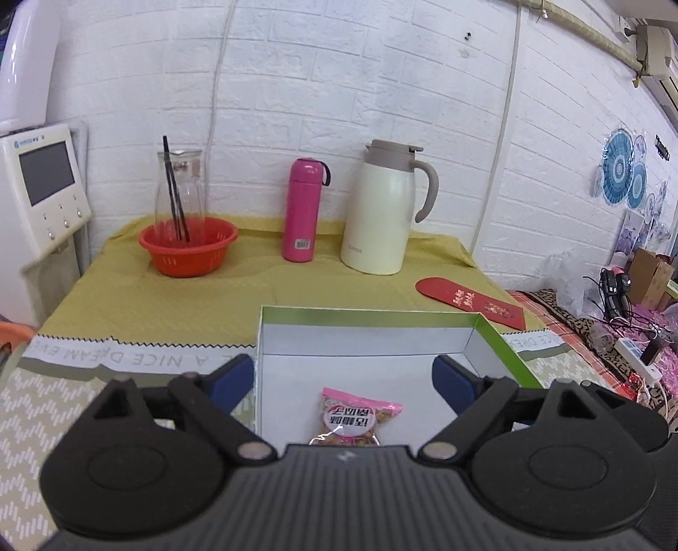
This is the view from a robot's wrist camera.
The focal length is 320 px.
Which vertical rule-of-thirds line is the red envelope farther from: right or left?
Left

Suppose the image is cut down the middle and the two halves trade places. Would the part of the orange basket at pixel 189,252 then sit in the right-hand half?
Yes

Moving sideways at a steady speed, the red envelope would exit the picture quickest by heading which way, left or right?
Right

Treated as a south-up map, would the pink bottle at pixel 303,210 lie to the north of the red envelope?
No

